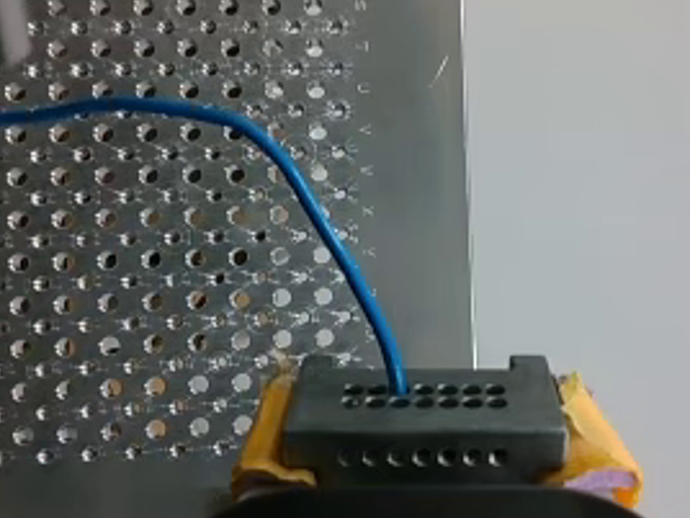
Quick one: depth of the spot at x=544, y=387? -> 11.8 cm
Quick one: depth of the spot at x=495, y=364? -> 38.3 cm
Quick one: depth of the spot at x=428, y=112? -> 38.2 cm
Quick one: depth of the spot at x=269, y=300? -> 37.5 cm
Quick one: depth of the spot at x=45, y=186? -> 38.0 cm
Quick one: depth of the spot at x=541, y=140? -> 38.6 cm
